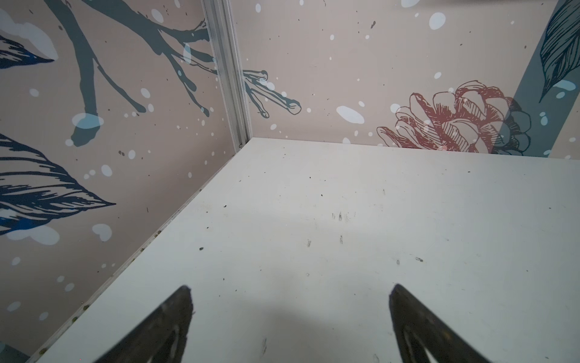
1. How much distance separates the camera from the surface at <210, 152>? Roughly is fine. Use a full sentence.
From the viewpoint of this photo, the surface at <210, 152> is 46 centimetres away.
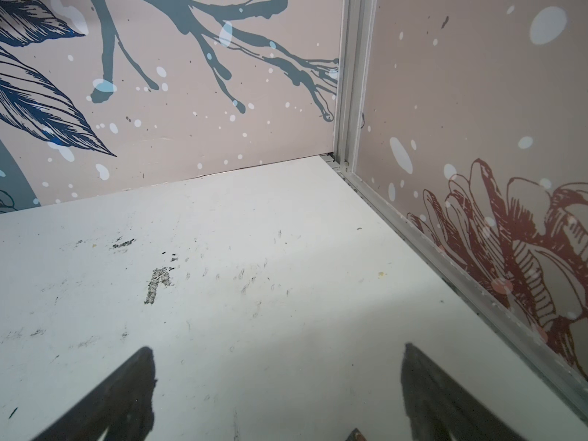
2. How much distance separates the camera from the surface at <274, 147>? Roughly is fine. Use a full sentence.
From the viewpoint of this photo, the surface at <274, 147> is 49 centimetres away.
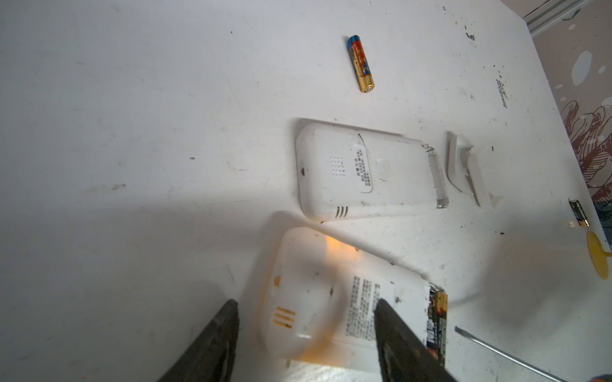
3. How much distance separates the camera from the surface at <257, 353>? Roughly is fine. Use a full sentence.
From the viewpoint of this photo, the surface at <257, 353> is 10 centimetres away.
